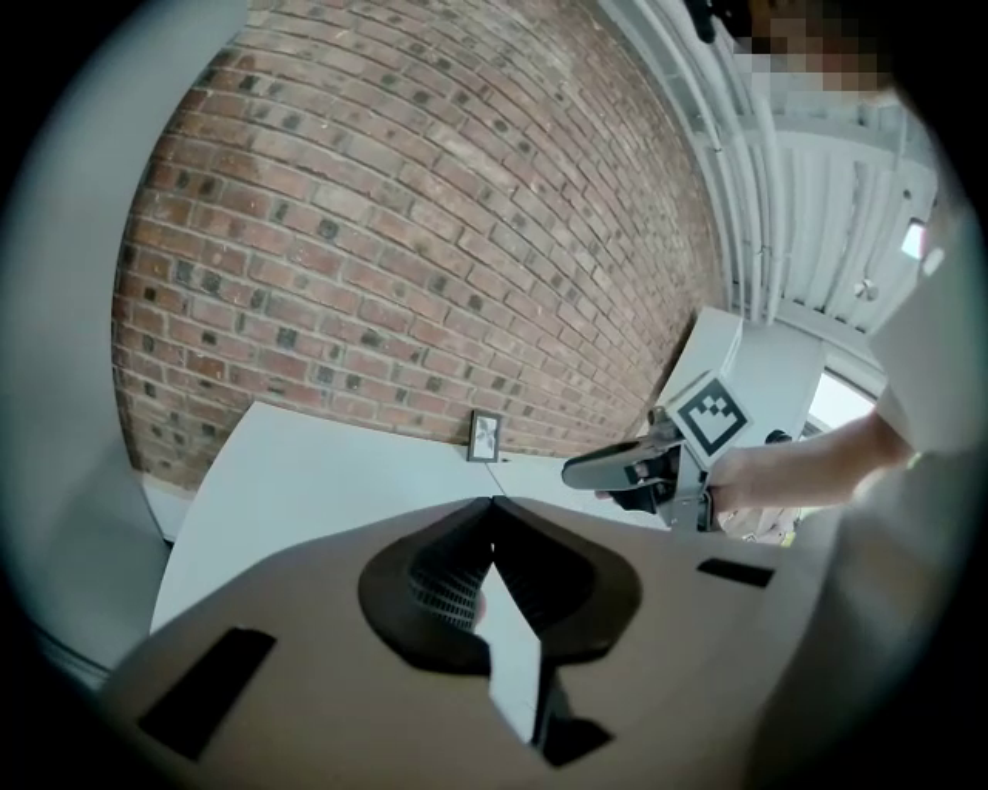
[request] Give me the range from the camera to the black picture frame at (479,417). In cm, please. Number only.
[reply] 70.3
